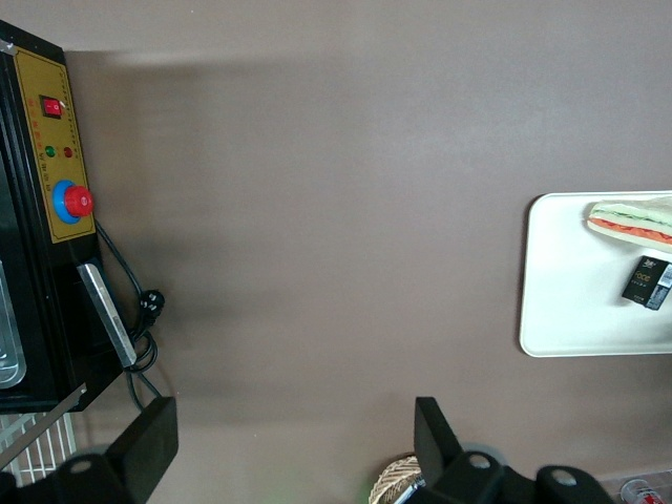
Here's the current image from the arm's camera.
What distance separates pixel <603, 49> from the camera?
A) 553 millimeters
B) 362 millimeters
A
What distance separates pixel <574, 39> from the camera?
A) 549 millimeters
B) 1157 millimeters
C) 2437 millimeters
A
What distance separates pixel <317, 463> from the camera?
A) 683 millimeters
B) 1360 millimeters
A
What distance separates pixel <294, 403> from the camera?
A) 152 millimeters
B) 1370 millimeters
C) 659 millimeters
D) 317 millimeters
C
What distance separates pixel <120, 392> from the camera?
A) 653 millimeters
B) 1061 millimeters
A
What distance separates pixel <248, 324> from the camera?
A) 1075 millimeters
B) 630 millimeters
B
